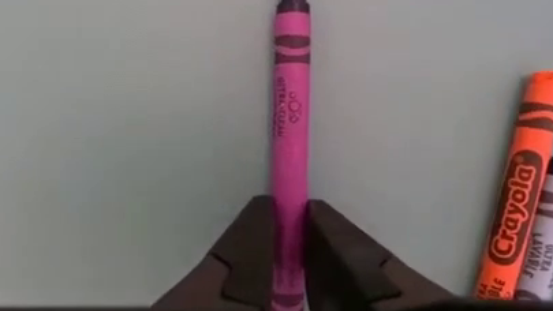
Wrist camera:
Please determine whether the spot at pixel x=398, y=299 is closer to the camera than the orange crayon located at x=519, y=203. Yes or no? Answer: Yes
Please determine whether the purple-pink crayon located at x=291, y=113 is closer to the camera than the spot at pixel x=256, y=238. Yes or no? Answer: No
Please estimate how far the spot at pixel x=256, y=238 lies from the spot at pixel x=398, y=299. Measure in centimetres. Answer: The 3D distance between the spot at pixel x=256, y=238 and the spot at pixel x=398, y=299 comes to 2.7 centimetres.
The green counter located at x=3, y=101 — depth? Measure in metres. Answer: From the lens, the green counter located at x=3, y=101 is about 0.105 metres away.
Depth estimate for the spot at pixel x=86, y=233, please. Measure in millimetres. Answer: Looking through the camera, the spot at pixel x=86, y=233 is about 111 millimetres away.
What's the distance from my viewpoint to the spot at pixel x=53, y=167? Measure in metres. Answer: The spot at pixel x=53, y=167 is at a depth of 0.108 metres.
